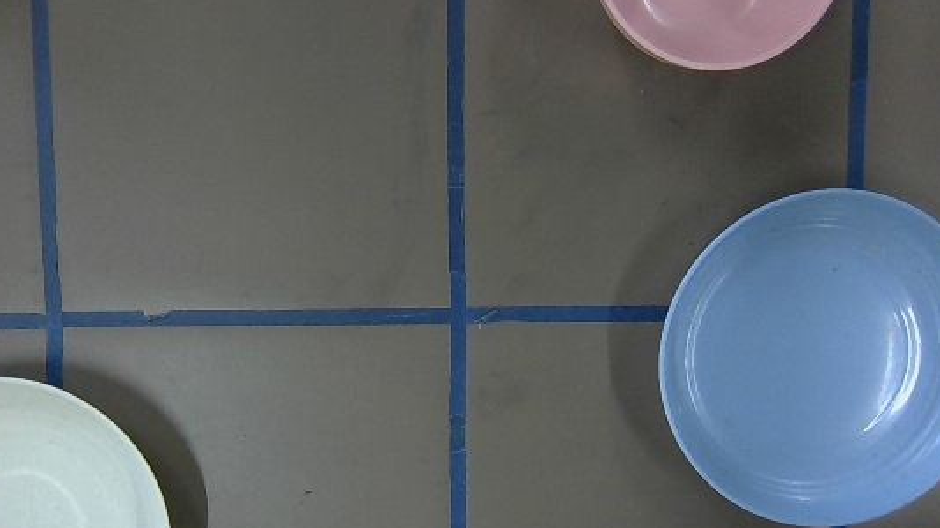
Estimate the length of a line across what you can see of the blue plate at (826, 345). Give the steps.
Real size: about 19.9 cm
Edges: (826, 190), (826, 525)
Size in the image = 525 - 190 = 335 px
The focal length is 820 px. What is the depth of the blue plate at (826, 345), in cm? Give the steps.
Depth = focal length * real size / size in the image = 820 * 19.9 / 335 = 48.7 cm
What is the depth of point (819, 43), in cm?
48.2
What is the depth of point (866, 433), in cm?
50.2
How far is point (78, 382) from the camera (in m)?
0.504
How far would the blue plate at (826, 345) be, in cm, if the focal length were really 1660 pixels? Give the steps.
Depth = focal length * real size / size in the image = 1660 * 19.9 / 335 = 98.6 cm
